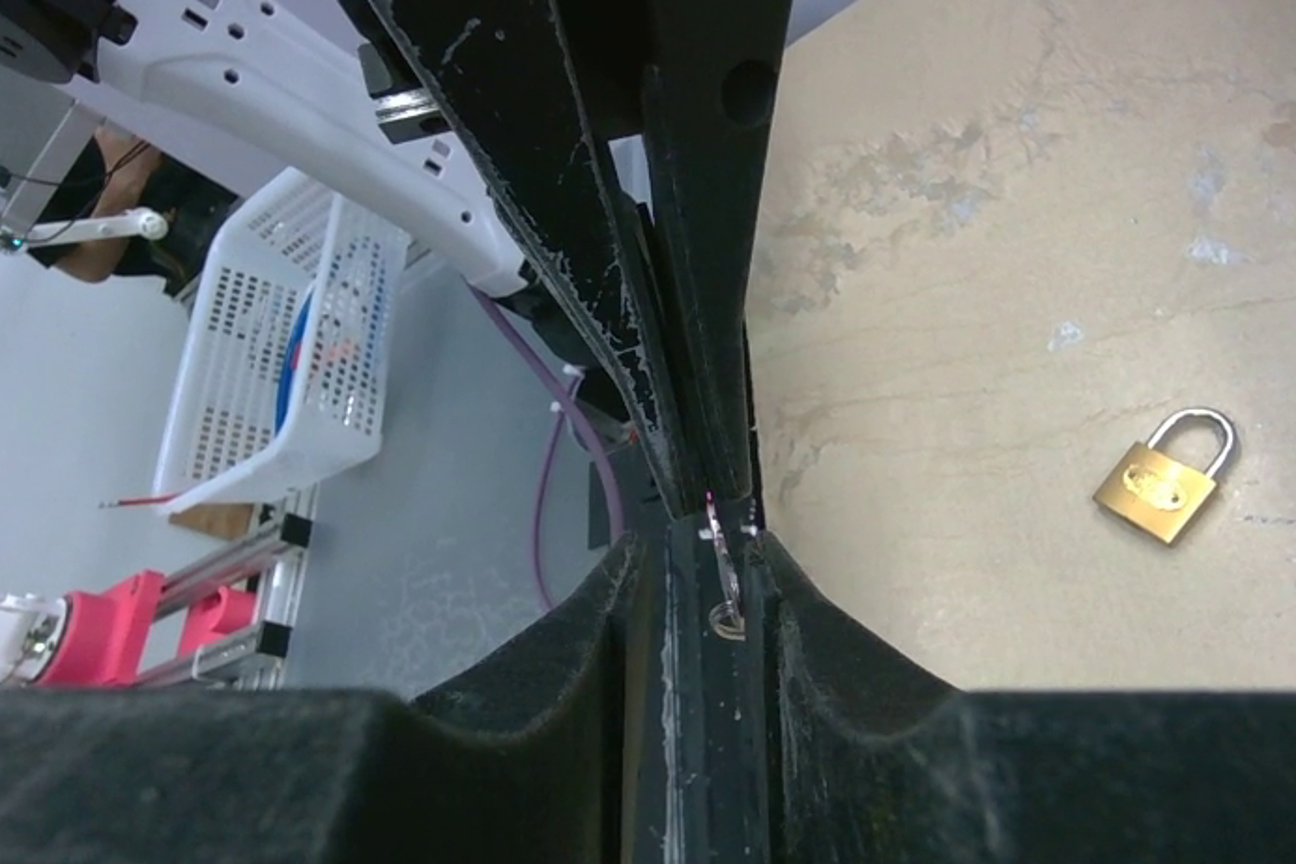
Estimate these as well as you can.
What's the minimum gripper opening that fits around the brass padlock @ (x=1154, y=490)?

0.03 m

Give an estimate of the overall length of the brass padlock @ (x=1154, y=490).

0.06 m

